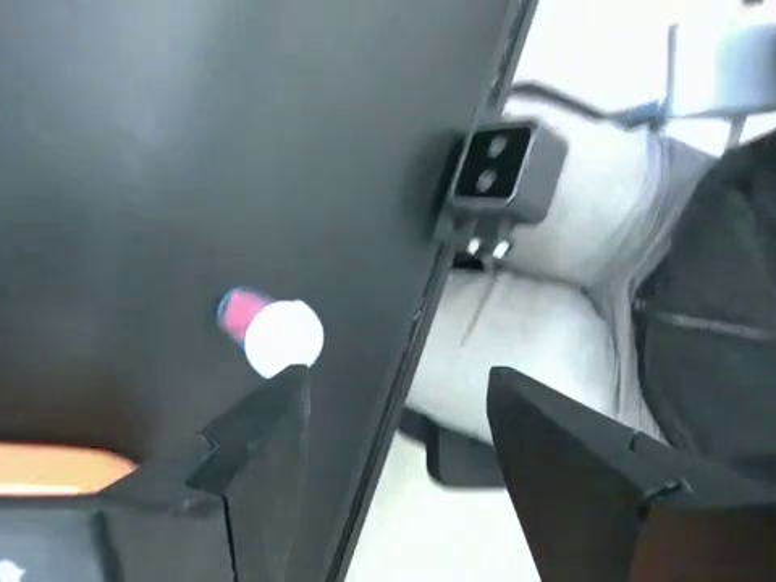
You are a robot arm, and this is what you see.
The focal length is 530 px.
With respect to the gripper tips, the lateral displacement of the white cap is 41 mm to the left.
